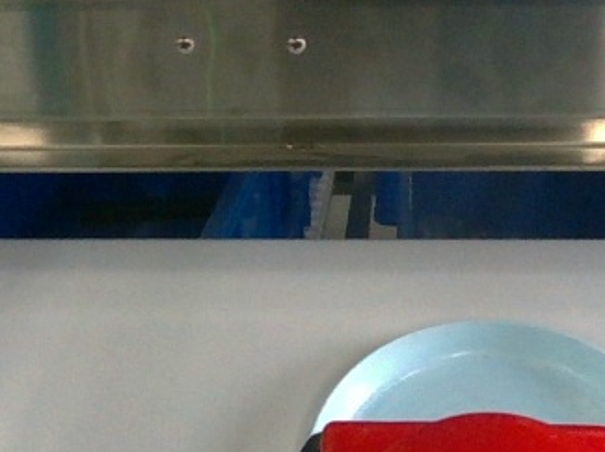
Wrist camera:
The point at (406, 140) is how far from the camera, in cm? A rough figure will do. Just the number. 42
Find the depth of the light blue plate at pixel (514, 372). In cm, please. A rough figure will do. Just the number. 40
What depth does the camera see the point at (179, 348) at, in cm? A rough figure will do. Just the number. 44
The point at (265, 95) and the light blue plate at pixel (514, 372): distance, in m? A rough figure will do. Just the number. 0.20
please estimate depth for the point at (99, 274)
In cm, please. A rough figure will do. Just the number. 50
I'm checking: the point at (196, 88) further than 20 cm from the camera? Yes
